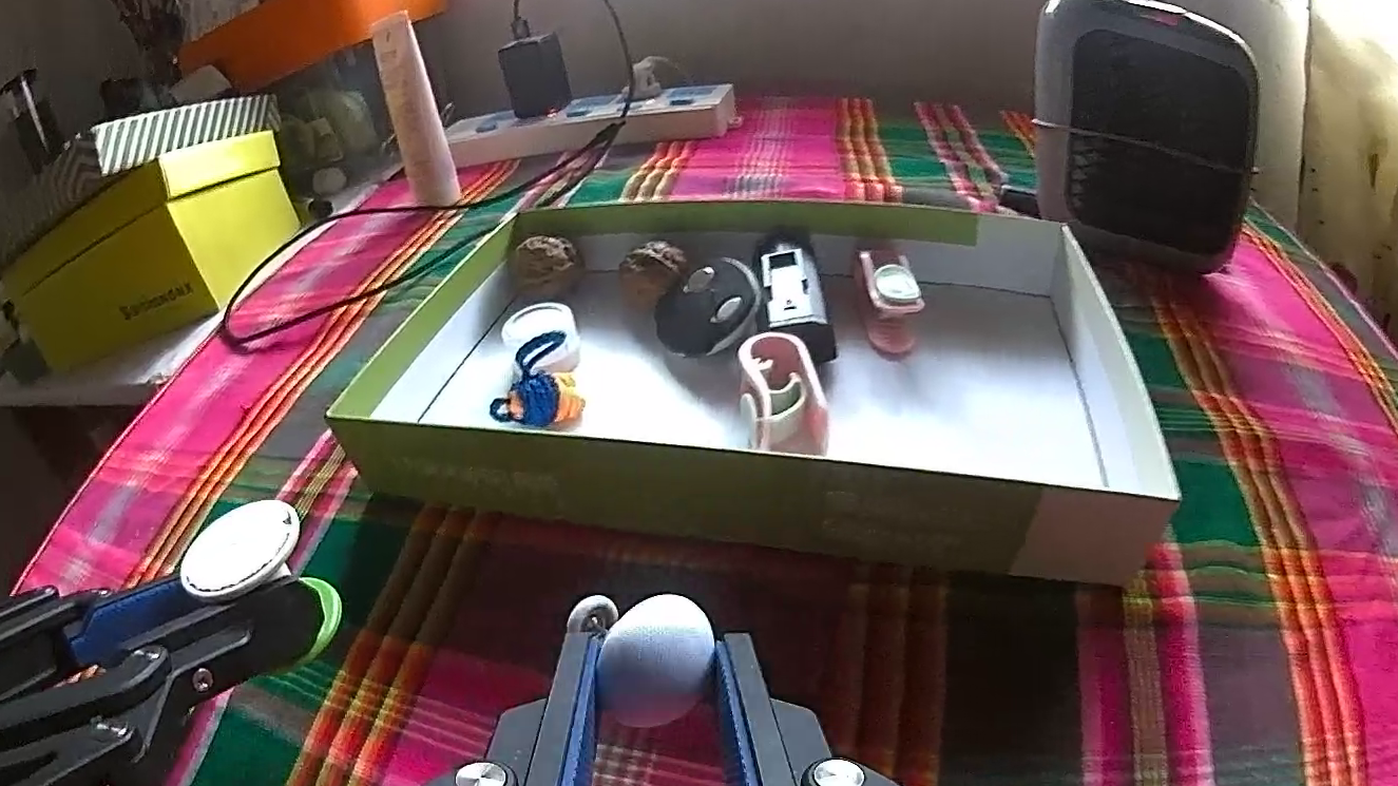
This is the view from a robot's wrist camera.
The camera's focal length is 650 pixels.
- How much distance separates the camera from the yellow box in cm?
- 34.7 centimetres.
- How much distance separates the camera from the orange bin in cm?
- 39.9 centimetres.
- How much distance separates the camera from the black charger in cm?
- 43.2 centimetres.
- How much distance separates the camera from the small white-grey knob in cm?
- 11.0 centimetres.
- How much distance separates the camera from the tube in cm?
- 35.5 centimetres.
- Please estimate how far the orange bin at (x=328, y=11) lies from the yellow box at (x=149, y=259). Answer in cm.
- 26.9 centimetres.
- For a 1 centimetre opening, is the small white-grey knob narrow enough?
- No.
